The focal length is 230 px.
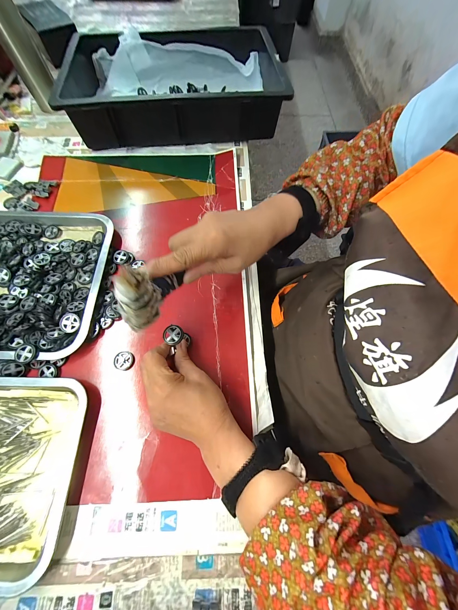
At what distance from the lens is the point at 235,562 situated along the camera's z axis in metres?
0.259

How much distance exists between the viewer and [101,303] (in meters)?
0.365

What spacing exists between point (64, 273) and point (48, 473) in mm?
289

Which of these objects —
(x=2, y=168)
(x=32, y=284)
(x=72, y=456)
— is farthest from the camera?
(x=2, y=168)

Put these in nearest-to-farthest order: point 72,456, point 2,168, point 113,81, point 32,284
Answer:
1. point 72,456
2. point 32,284
3. point 2,168
4. point 113,81

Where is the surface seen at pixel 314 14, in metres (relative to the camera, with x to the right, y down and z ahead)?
(0.531, -1.795, 1.410)

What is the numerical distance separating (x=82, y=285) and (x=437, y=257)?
0.451 metres

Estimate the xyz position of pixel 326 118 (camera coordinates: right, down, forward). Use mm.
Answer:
(652, -1249, 1525)

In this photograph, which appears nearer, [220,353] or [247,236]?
[247,236]

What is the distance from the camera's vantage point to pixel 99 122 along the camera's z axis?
433 millimetres

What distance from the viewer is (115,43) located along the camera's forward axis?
1.697 feet

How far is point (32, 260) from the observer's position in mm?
388

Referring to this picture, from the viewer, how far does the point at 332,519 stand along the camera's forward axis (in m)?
0.173

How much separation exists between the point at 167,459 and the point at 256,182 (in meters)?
1.359

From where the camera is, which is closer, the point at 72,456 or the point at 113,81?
the point at 72,456

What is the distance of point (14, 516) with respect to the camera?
0.885 feet

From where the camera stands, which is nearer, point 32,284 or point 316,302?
point 316,302

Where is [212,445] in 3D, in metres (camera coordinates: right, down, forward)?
(-0.018, 0.151, 0.244)

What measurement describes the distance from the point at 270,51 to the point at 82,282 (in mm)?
606

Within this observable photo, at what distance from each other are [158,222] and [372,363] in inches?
15.67

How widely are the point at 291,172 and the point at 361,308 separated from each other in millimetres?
1320

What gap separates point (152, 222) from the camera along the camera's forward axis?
42.7 cm

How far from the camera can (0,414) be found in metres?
0.309
